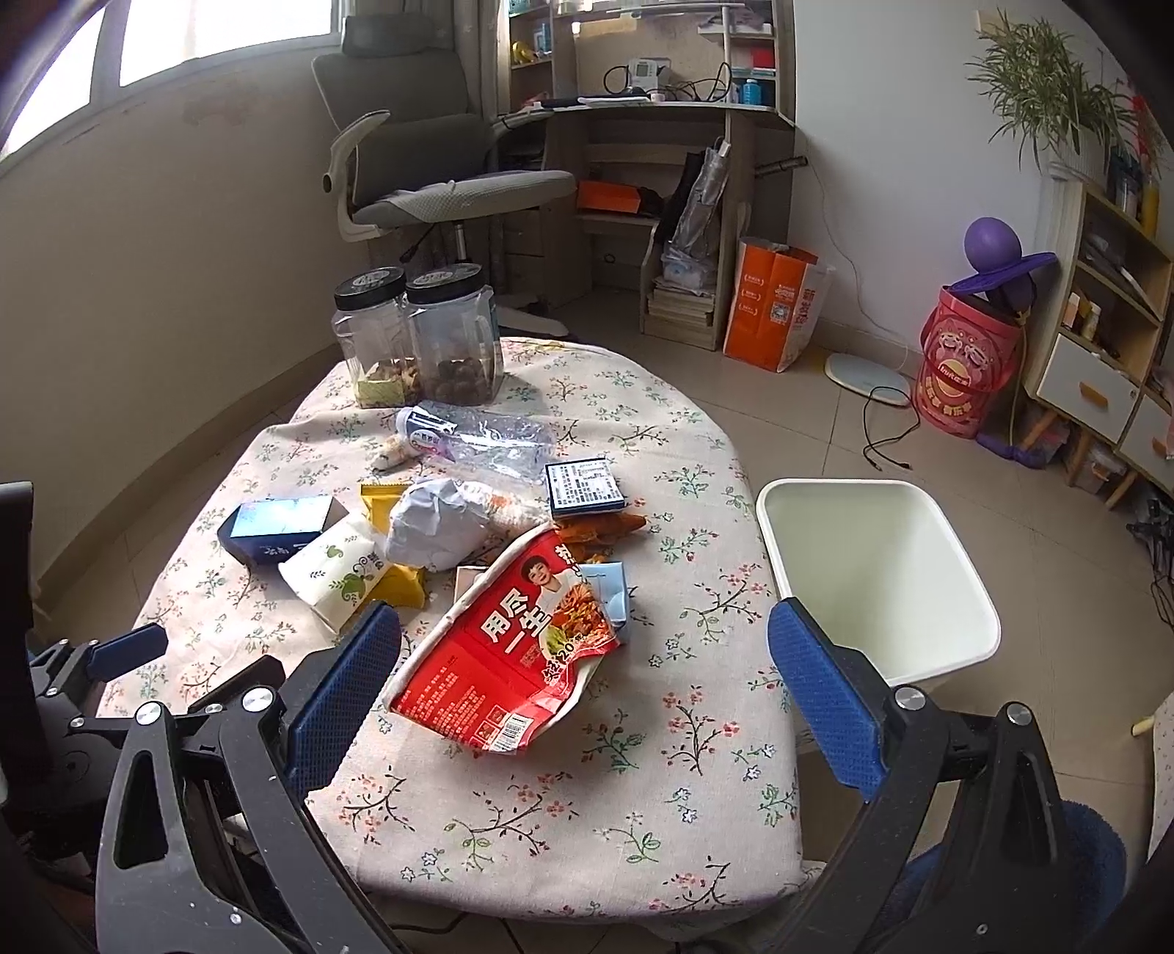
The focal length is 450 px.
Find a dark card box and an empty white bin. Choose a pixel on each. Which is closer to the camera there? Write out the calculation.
Dark card box: at (588, 485), depth ≈ 37.5 cm
Empty white bin: at (877, 580), depth ≈ 46.3 cm
Compare the depths: 37.5 < 46.3
Closer to the camera: dark card box
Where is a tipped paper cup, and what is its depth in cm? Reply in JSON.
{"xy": [334, 577], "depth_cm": 28.4}
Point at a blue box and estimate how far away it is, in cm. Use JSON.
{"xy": [283, 529], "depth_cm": 31.9}
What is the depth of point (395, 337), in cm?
48.4
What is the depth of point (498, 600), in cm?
25.8
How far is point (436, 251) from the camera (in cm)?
113.2
